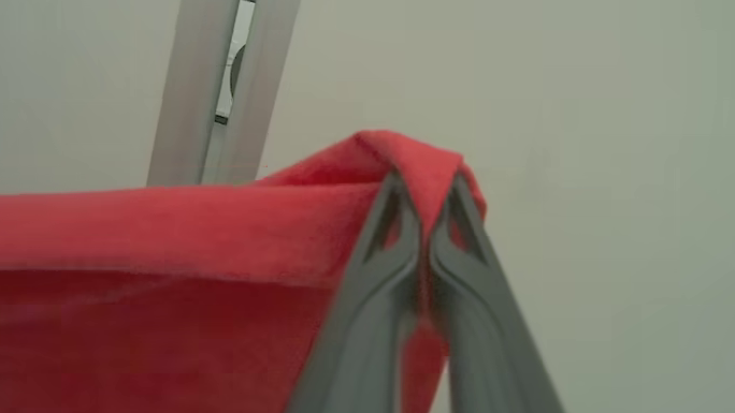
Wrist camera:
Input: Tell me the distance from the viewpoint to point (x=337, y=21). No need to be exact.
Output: 40 cm.
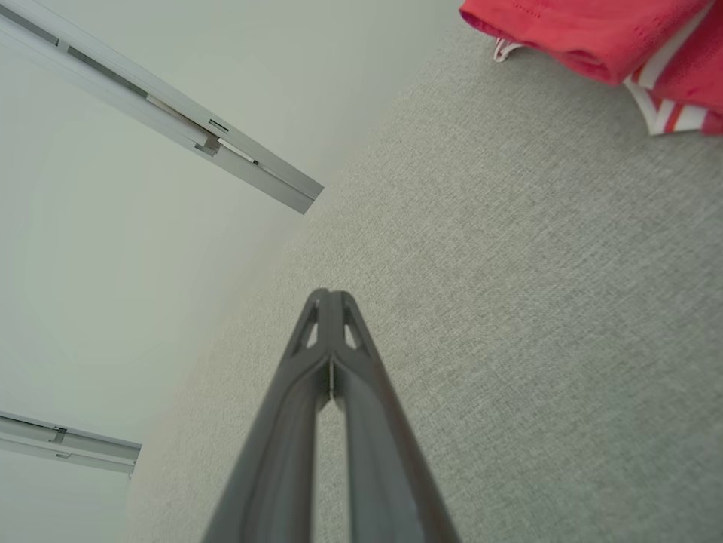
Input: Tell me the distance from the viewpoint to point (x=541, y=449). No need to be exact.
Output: 14 cm.
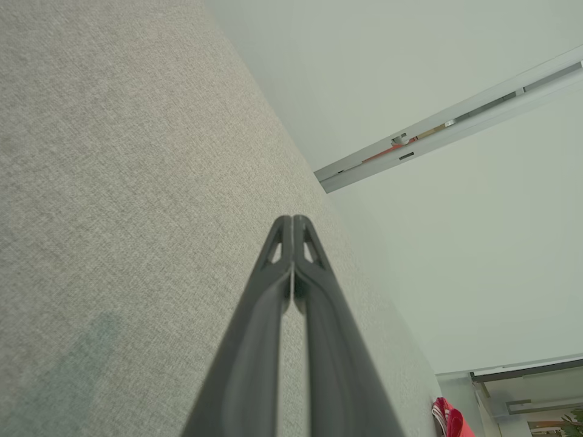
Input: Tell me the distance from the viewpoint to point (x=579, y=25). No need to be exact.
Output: 52 cm.
